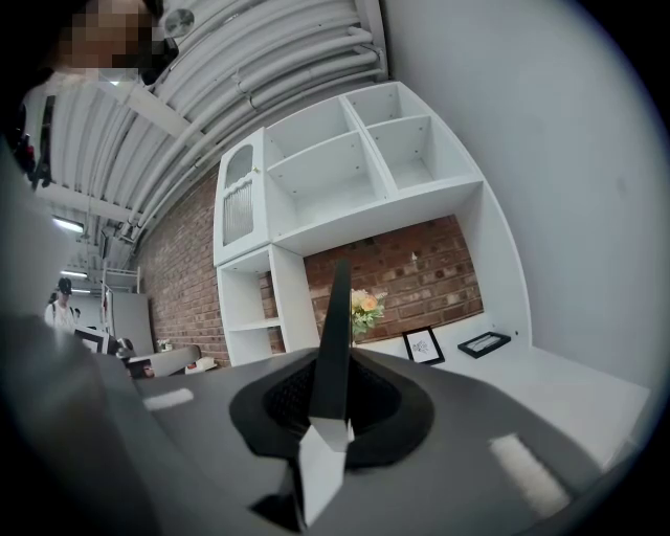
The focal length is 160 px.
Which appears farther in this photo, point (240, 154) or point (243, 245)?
point (240, 154)

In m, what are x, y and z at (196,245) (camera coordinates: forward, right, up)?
(1.070, -1.165, 0.195)

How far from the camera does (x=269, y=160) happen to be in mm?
576

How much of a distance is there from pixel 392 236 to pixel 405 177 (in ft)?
0.902

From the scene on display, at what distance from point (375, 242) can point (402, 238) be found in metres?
0.124

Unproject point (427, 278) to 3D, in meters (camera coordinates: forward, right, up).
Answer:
(0.624, 0.396, -0.044)

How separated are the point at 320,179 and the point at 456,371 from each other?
86.2 centimetres

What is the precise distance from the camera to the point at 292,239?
1.608 feet

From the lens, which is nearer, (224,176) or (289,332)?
(289,332)

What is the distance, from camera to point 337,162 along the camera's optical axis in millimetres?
581

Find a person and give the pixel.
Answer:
(63,305)

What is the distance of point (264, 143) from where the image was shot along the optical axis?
1.848 feet

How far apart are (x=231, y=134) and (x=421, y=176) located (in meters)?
1.488

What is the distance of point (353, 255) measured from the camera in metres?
0.719

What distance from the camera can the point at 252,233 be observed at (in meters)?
0.489

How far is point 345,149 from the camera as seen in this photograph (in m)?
0.519

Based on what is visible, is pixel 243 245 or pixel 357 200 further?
pixel 357 200

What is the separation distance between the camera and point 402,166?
0.623 meters
